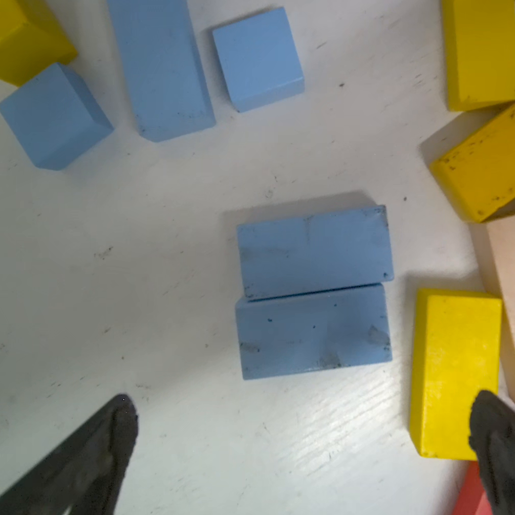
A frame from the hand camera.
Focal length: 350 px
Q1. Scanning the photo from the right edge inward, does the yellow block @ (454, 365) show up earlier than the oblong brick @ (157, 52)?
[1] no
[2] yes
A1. [2] yes

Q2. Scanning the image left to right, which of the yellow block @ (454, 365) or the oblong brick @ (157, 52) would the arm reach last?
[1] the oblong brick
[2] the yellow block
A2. [2] the yellow block

